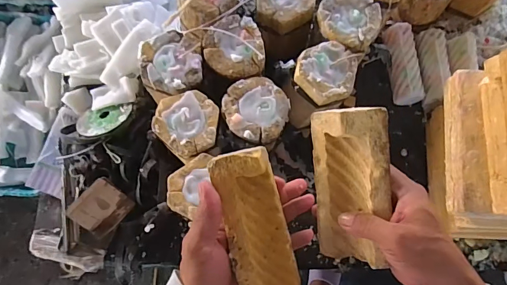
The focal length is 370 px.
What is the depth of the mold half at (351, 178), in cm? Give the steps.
Endpoints: (363, 108), (372, 268)
Real size ≈ 16.3 cm
Size in the image = sqrt((372 - 363)^2 + (268 - 108)^2) = 160 px
Depth = focal length * real size / size in the image = 370 * 16.3 / 160 = 37.7 cm
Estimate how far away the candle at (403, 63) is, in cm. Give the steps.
Endpoints: (396, 22), (410, 106)
Real size ≈ 15.4 cm
Size in the image = sqrt((410 - 396)^2 + (106 - 22)^2) = 85 px
Depth = focal length * real size / size in the image = 370 * 15.4 / 85 = 67.0 cm
